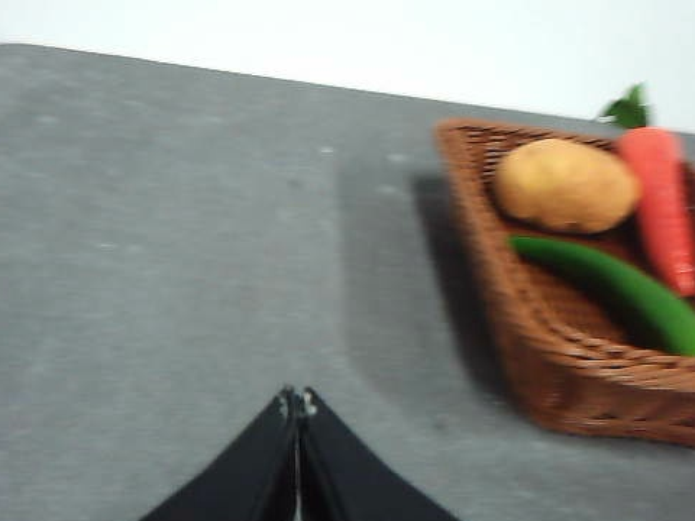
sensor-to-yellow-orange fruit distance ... 436mm
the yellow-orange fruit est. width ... 62mm
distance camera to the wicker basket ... 272mm
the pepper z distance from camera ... 362mm
